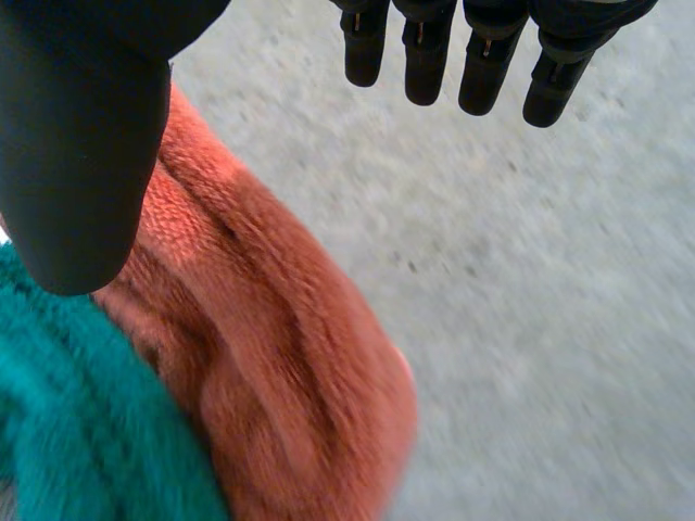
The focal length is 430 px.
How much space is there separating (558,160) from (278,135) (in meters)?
0.36

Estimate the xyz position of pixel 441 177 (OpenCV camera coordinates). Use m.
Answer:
(0.124, -0.101, 0.544)

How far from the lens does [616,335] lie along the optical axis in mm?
533

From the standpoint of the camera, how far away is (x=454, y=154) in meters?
0.54

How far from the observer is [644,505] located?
0.53 metres

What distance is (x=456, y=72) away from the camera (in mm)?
545

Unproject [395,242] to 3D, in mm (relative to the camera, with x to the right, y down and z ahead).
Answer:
(66, -18, 544)

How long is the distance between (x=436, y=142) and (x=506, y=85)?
11.6 cm

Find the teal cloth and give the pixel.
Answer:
[76,435]

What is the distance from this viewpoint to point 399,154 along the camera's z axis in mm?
546

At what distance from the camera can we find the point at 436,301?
1.773ft

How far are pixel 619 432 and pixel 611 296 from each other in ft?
0.56

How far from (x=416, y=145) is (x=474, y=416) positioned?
0.35 metres

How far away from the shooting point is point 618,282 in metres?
0.53

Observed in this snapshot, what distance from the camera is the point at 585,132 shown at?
1.772 feet

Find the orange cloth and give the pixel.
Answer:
[273, 370]
